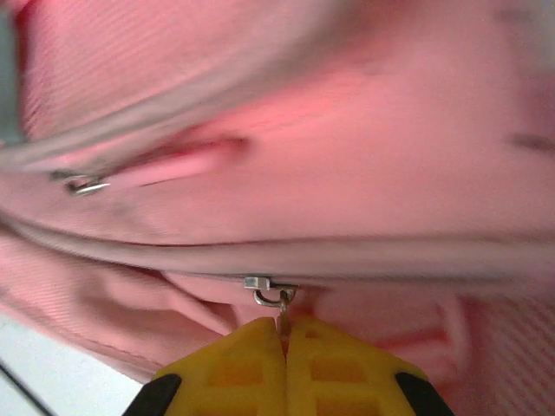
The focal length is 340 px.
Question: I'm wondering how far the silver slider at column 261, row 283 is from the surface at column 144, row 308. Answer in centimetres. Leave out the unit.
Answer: 4.5

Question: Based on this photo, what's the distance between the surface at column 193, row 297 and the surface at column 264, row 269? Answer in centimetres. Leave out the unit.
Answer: 3.0

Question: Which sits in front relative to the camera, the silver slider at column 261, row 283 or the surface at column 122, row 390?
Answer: silver slider at column 261, row 283

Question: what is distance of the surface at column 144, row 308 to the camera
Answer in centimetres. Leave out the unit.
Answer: 11.5

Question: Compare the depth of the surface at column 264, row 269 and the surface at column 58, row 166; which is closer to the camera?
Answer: surface at column 264, row 269

